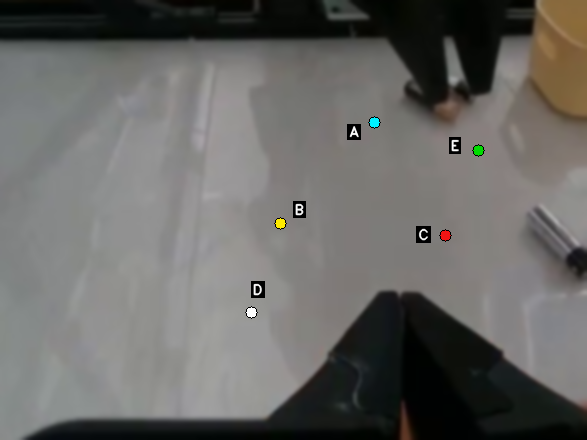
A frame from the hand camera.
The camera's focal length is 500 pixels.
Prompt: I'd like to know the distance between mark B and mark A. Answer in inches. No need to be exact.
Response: 5

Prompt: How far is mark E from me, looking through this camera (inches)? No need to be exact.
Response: 14

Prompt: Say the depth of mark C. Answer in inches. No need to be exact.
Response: 12

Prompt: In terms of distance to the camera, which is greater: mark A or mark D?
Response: mark A

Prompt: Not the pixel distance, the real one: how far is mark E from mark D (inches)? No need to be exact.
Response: 8

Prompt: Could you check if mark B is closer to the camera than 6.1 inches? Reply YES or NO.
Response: NO

